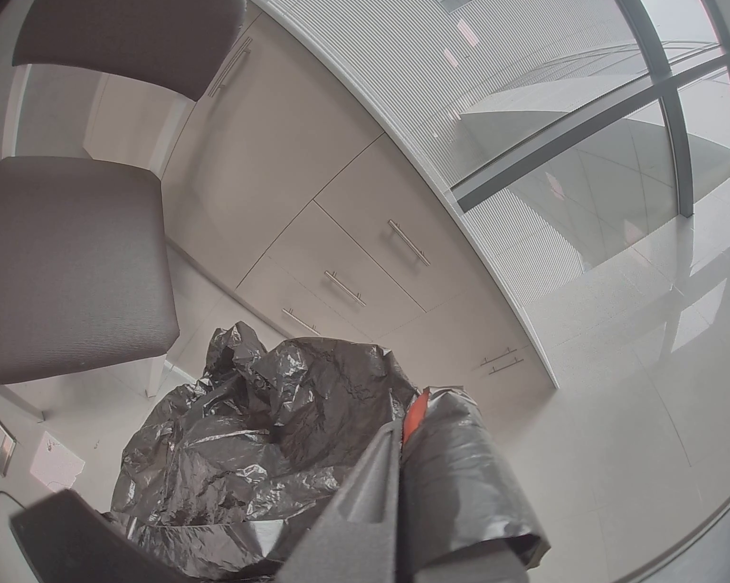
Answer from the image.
Relative to the camera, pixel (329, 192) sits at a depth of 53.7 cm.
The distance from the camera to pixel (249, 219) is 61.0 cm.
Measured point to point, pixel (596, 397) and pixel (466, 283) are 85.4 cm apart.
The camera sees pixel (443, 334) at a depth of 76.5 cm.
The distance from pixel (249, 219) to pixel (443, 334) is 66.7 cm.
Pixel (596, 397) has a depth from the camera of 70.7 cm.
Pixel (510, 447) sits 87.4 cm from the camera.
distance from pixel (510, 447) to pixel (296, 93) is roughly 144.8 cm
